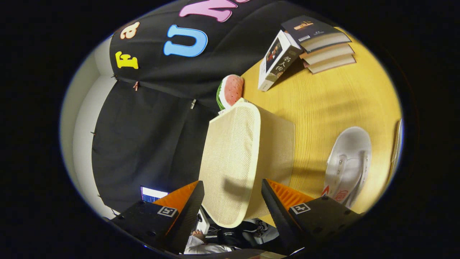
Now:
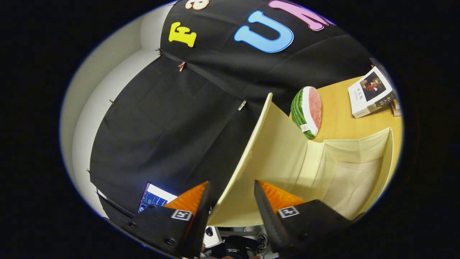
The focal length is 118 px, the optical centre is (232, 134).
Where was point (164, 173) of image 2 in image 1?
[150, 175]
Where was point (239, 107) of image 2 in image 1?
[191, 106]
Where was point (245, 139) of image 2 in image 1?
[203, 131]
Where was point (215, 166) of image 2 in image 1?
[187, 160]
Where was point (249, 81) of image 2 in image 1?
[189, 83]
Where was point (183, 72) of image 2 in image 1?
[138, 91]
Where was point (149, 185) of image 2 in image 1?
[142, 188]
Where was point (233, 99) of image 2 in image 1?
[185, 101]
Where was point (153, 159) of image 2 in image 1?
[139, 167]
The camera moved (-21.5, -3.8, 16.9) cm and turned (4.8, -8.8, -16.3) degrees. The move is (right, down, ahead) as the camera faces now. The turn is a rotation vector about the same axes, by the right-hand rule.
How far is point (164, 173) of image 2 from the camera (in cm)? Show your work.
Match in image 1: (150, 175)
Lens distortion: too large to triangulate
Depth ~ 83.0 cm
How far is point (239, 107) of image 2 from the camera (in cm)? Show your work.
Match in image 1: (191, 106)
Lens distortion: too large to triangulate
Depth ~ 104.0 cm
